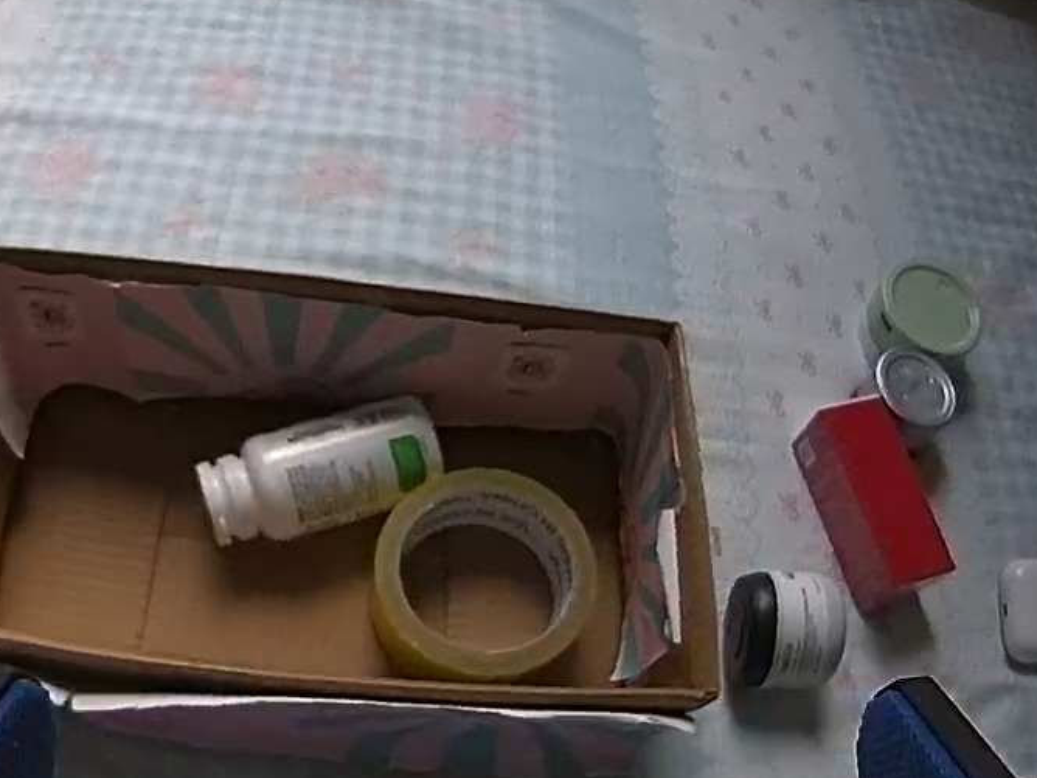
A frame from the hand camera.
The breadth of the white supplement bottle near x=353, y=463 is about 4.7 centimetres.
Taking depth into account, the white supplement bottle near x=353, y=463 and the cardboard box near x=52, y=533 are 15.3 centimetres apart.
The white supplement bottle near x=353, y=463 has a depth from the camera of 41.7 centimetres.
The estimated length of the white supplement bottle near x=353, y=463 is 10.6 centimetres.
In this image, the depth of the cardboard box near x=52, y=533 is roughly 42.5 centimetres.
